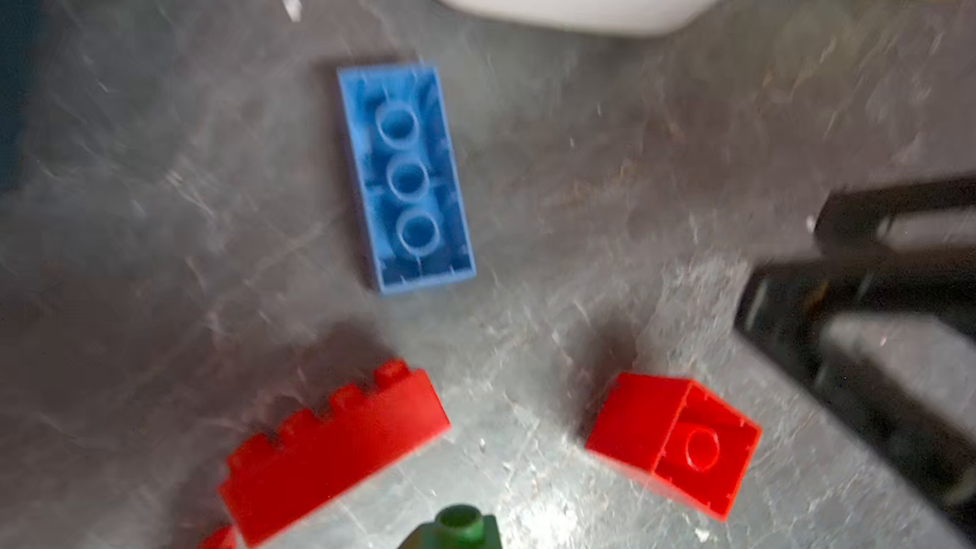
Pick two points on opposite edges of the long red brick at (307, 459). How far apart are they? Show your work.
True span ≈ 6.3 cm
Edges: (227, 508), (432, 385)
Span in the image = √((432 − 227)² + (508 − 385)²) = 239 px
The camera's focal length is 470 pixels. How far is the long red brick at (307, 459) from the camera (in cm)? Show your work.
Depth = focal length × true span / span in the image = 470 × 6.3 / 239 = 12.4 cm
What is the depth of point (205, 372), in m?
0.153
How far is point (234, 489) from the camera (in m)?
0.125
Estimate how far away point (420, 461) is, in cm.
16.9
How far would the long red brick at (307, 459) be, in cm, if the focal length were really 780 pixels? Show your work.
Depth = focal length × true span / span in the image = 780 × 6.3 / 239 = 20.6 cm
